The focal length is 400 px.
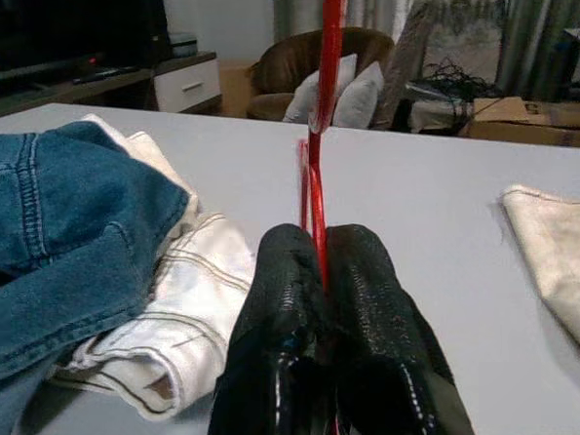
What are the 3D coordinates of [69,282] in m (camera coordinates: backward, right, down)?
(-0.203, -0.114, 0.033)

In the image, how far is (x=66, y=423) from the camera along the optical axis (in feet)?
0.726

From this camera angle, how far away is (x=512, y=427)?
213 mm

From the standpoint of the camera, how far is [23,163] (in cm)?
25.2

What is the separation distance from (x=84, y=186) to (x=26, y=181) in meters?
0.035

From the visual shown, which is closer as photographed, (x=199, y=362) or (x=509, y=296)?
(x=199, y=362)

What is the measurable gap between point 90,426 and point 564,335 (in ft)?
0.999

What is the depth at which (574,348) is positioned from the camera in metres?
0.256

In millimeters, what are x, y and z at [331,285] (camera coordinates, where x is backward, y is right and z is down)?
(-74, 8, 13)

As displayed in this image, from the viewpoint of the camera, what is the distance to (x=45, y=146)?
27.1 cm

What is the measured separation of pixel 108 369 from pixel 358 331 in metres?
0.172

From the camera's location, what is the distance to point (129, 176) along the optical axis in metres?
0.248

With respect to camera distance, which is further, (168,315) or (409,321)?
(168,315)

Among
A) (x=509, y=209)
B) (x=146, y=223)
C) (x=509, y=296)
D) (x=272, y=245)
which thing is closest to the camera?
(x=272, y=245)

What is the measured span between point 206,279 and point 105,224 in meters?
0.066

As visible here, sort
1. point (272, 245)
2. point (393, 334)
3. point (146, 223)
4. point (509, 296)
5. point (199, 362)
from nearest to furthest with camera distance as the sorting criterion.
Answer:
point (393, 334) → point (272, 245) → point (199, 362) → point (146, 223) → point (509, 296)

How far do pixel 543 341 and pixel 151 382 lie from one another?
247 millimetres

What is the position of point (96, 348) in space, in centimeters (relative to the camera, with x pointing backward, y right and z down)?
(-20.2, -9.9, 6.8)

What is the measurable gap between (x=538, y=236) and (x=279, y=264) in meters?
0.357

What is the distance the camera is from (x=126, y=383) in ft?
0.613

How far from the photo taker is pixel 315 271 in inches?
2.86

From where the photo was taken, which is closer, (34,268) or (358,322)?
(358,322)

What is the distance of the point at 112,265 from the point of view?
213mm
